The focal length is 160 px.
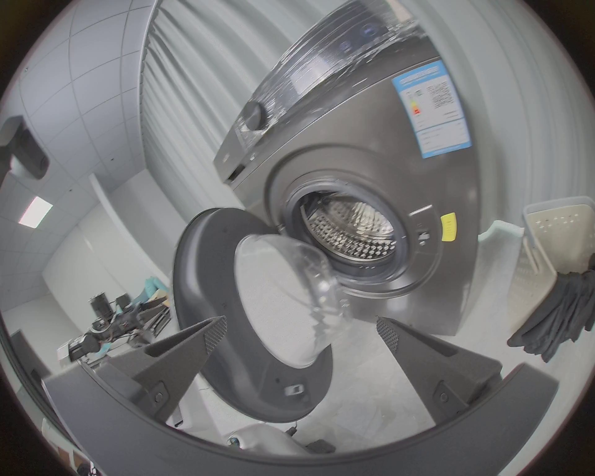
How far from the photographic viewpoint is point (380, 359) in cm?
46.1

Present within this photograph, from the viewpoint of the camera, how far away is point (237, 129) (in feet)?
1.032

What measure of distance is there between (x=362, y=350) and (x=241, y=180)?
74.8cm

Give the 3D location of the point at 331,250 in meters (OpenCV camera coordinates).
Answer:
(0.114, 0.045, 0.541)

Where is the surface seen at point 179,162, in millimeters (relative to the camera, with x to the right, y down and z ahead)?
(-1558, -990, 1706)

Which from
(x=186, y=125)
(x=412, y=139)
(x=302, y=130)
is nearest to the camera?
(x=412, y=139)

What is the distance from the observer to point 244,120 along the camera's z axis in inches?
10.81

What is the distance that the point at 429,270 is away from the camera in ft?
0.900

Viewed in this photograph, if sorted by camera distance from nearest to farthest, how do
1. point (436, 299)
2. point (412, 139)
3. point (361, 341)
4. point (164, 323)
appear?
1. point (412, 139)
2. point (436, 299)
3. point (361, 341)
4. point (164, 323)

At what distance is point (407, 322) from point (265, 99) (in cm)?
71.2

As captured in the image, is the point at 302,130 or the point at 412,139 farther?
the point at 302,130

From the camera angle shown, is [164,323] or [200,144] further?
[164,323]

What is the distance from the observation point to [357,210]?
0.627 meters

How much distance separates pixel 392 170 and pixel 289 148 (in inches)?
7.26

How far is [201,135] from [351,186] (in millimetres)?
1528

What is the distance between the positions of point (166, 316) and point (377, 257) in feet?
10.182

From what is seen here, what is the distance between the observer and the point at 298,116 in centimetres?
22.3

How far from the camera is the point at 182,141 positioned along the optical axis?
137.0 cm

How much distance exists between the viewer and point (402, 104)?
5.47 inches

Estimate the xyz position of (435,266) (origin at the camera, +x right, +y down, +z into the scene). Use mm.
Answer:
(276, 58, 259)

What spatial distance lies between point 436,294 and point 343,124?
1.338 ft

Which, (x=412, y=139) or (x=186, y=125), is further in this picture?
(x=186, y=125)

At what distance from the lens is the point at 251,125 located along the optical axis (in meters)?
0.269
